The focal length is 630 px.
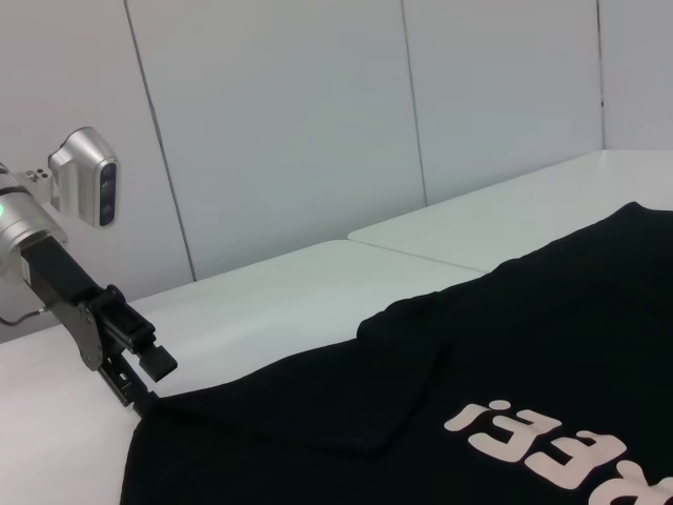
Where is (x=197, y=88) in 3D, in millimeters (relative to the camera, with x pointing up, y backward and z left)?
(218, -846, 192)

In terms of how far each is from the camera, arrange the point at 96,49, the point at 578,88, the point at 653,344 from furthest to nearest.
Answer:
1. the point at 578,88
2. the point at 96,49
3. the point at 653,344

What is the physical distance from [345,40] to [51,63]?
1.300 ft

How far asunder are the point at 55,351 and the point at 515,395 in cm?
48.2

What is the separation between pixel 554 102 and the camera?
3.716 ft

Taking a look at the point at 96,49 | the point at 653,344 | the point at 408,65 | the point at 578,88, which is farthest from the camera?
the point at 578,88

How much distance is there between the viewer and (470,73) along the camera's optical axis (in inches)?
40.91

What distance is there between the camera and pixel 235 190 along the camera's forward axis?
35.22 inches

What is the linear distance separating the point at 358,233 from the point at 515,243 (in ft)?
0.845

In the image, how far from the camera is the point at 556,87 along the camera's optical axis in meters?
1.129

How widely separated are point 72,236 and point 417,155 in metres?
0.527

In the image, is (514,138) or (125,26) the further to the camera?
(514,138)

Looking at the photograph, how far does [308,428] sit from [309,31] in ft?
2.105

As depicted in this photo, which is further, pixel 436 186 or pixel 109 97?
pixel 436 186

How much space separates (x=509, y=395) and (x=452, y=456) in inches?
3.03

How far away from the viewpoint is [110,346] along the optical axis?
47.3cm

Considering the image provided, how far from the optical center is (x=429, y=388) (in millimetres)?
457

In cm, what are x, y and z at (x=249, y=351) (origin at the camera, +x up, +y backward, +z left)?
(-9.0, -58.4, 8.5)

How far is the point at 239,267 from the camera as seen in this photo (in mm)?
916

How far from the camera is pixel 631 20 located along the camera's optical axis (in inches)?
42.70

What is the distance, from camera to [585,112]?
3.837 ft

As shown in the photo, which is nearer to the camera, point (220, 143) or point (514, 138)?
point (220, 143)

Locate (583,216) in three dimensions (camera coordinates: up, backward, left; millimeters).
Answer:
(48, -819, -307)
